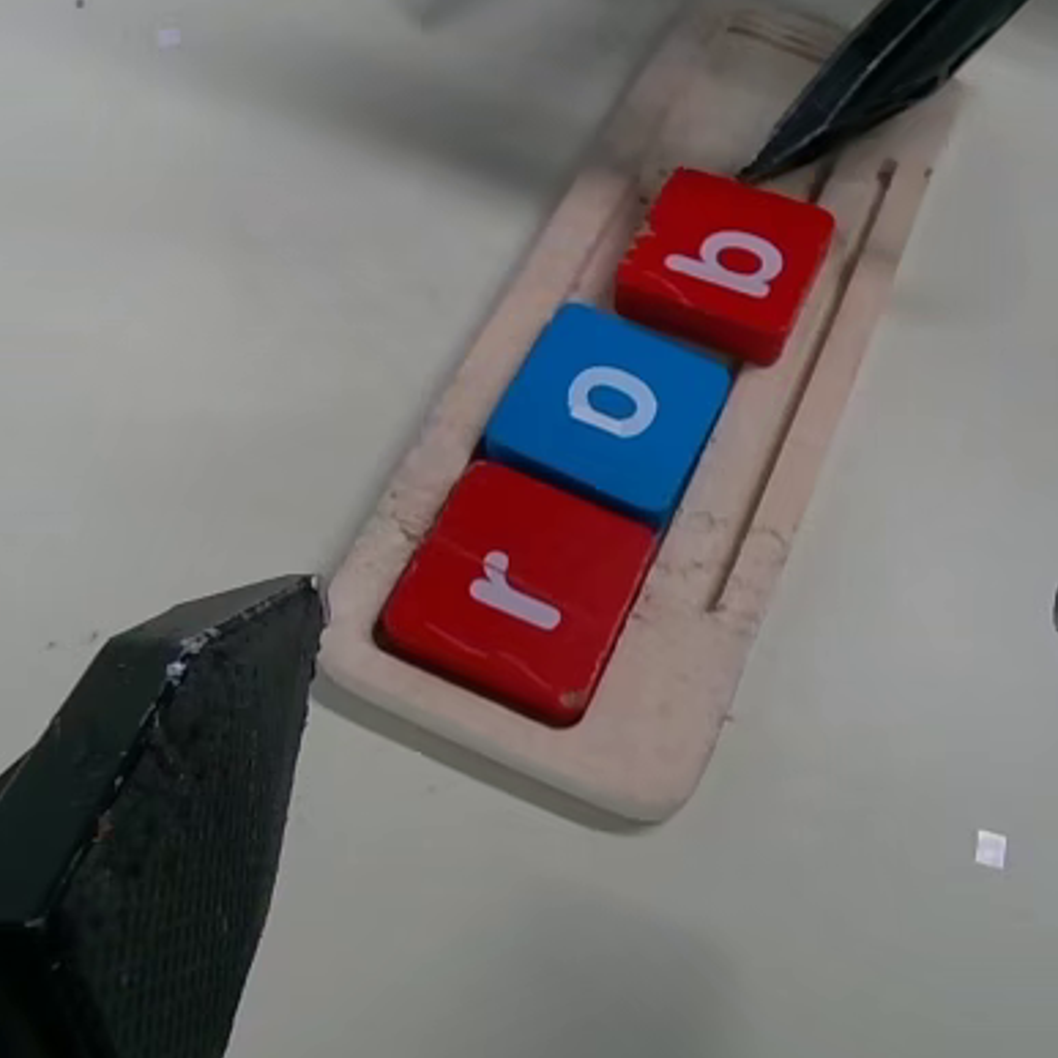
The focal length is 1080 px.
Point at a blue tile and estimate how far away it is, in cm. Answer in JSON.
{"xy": [611, 408], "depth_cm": 16.8}
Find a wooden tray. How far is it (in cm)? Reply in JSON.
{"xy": [734, 66], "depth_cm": 21.5}
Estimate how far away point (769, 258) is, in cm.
18.2
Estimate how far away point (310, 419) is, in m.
0.170
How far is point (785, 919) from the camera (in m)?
0.143
